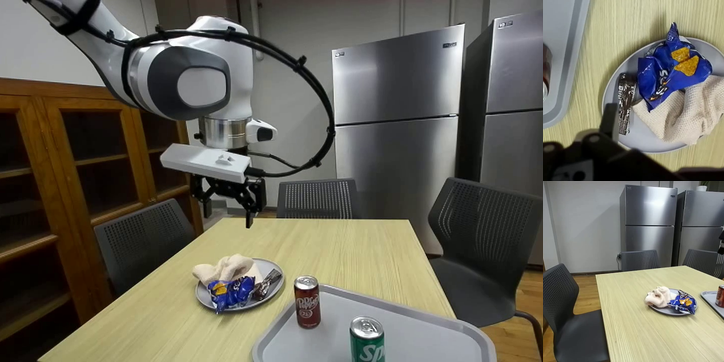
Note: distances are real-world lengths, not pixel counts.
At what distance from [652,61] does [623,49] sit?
0.06 m

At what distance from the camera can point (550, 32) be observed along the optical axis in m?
0.39

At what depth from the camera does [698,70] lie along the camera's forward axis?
16.45 inches

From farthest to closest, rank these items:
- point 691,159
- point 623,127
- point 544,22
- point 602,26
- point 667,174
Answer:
point 691,159 → point 623,127 → point 602,26 → point 544,22 → point 667,174

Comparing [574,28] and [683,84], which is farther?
[683,84]

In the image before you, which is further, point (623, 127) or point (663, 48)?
point (623, 127)

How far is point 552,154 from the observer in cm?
10.3

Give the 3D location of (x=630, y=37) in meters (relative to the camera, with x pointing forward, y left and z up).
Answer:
(0.427, 0.005, 0.088)

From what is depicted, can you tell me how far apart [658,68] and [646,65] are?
0.073ft

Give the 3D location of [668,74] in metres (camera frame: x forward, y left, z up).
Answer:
(0.403, -0.055, 0.025)

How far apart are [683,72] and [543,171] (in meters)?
0.34

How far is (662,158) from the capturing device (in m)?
0.60

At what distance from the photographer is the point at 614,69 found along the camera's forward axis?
1.481ft

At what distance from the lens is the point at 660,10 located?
41.4 cm

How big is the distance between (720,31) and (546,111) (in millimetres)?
345

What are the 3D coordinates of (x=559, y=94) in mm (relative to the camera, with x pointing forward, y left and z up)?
(446, 127, -6)

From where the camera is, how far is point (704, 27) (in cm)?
44.7

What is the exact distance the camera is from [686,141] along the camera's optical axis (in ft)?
1.63

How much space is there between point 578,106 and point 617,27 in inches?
6.43

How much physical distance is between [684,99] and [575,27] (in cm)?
23.1

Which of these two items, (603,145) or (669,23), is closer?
(603,145)

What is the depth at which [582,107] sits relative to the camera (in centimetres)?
47.9

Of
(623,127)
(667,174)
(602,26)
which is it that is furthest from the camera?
(623,127)
